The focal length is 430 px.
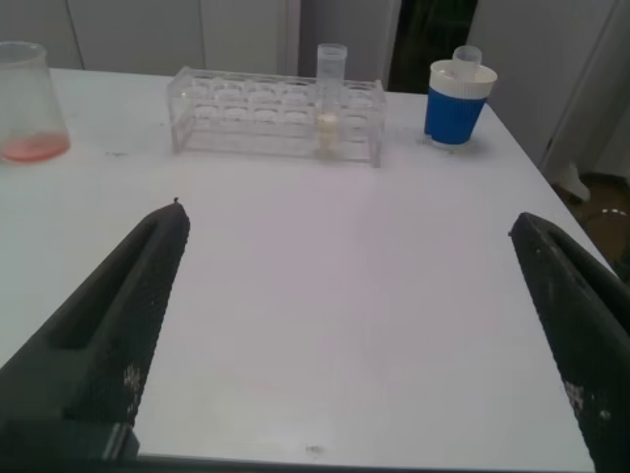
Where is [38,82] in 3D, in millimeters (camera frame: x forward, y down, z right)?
(424, -155, -277)

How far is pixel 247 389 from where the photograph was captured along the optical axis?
0.885ft

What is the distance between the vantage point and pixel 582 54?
1.384m

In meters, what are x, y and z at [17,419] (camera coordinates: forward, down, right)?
(0.062, 0.027, -0.044)

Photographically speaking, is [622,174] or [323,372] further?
[622,174]

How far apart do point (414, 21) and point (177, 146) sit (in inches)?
107.51

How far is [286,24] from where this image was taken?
104.4cm

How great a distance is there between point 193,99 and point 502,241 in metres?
0.363

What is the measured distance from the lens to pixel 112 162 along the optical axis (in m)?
0.468

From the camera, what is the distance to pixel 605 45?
136.5 cm

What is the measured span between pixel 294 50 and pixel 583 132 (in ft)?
3.965

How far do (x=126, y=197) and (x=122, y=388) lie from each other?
1.219ft

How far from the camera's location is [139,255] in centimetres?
9.9

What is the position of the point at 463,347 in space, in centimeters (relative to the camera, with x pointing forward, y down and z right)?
(30.5, 8.0, 10.7)

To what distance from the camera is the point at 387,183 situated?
0.466 meters

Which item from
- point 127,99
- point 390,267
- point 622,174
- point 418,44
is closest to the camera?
point 390,267

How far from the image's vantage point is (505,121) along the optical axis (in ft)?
5.269

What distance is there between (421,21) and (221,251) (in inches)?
111.45

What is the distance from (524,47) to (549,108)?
236 millimetres

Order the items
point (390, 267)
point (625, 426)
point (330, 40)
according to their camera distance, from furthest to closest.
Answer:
point (330, 40), point (390, 267), point (625, 426)

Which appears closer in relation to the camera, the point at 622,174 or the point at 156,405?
the point at 156,405

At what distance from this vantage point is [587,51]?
1.370 metres

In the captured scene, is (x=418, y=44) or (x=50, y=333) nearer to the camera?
(x=50, y=333)
